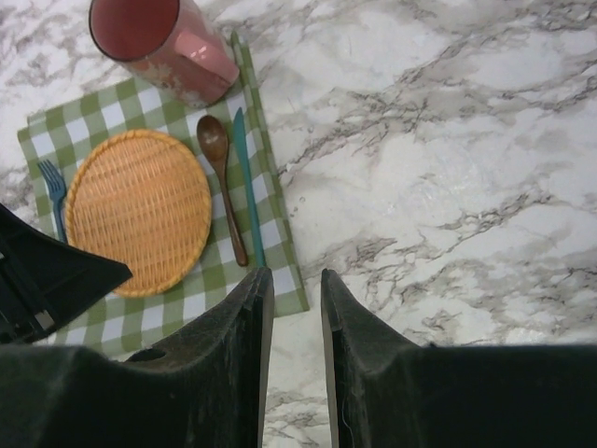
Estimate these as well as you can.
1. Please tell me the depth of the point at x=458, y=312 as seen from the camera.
14.5in
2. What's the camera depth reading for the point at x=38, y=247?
10.2in
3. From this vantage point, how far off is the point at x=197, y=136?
16.9in
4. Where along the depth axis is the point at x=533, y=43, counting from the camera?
14.3in
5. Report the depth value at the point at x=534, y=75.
14.3in
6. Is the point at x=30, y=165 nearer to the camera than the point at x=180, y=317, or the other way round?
the point at x=180, y=317
